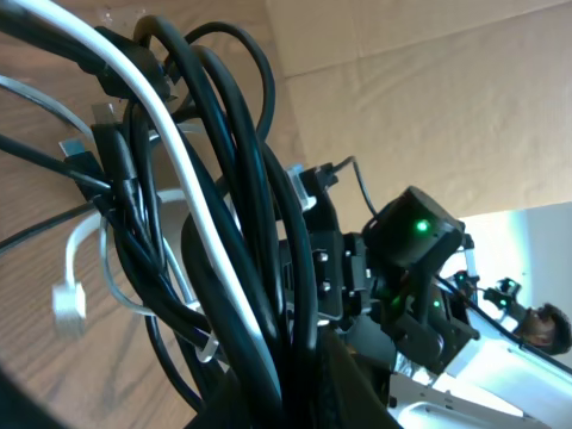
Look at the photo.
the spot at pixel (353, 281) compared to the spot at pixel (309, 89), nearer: the spot at pixel (353, 281)
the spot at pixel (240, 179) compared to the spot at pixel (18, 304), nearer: the spot at pixel (240, 179)
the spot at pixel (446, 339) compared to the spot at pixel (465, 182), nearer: the spot at pixel (446, 339)
